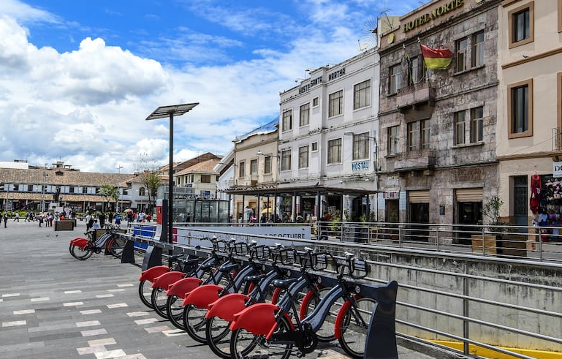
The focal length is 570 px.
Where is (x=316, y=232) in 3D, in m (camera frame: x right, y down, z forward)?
(1.57, 2.33, 25.14)

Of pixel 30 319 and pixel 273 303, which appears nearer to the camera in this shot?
pixel 273 303

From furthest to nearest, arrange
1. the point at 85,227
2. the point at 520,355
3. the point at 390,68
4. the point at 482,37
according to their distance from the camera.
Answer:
the point at 85,227 > the point at 390,68 > the point at 482,37 > the point at 520,355

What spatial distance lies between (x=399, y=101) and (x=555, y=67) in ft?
29.7

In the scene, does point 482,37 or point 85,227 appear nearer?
point 482,37

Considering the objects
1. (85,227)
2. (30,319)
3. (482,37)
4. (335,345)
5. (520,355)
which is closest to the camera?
(520,355)

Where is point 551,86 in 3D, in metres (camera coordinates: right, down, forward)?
(10.43, -3.58, 21.78)

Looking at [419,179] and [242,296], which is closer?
[242,296]

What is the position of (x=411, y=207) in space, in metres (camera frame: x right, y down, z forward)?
(6.72, 1.42, 29.36)

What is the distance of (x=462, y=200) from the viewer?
26271mm

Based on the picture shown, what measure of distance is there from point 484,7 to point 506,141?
241 inches

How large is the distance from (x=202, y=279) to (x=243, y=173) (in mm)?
40429

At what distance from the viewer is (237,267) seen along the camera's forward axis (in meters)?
8.85

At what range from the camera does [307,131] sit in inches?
1549

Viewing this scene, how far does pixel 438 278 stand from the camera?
1693 centimetres

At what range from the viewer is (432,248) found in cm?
2172

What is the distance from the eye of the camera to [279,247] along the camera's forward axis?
8311 millimetres

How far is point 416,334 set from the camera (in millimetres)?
16232

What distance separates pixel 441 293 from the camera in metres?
6.59

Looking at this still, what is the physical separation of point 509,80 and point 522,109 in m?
1.43

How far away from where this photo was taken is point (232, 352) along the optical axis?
5.99 meters

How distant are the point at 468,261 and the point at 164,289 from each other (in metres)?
9.12

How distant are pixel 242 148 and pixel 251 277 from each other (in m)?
42.4
